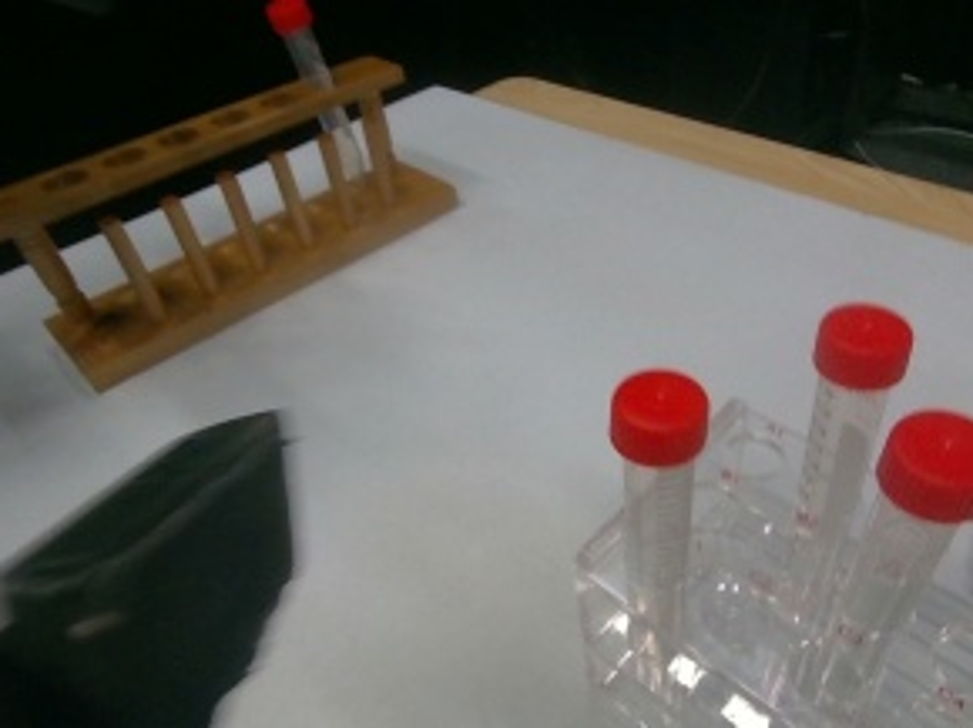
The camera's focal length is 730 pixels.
**Question:** Compared with the wooden tube rack at (179, 300), is the red cap at (659, 397) the object that calls for a narrower grip from the robot hand? Format: JSON
**Answer:** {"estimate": "yes"}

**Question:** Would tapping the wooden tube rack at (179, 300) from the right move it closer to the middle of the image? Format: JSON
**Answer:** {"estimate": "no"}

**Question:** A slot cut to match the width of the red cap at (659, 397) is used for the wooden tube rack at (179, 300). Is the slot too wide or too narrow for it? Format: JSON
**Answer:** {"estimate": "too narrow"}

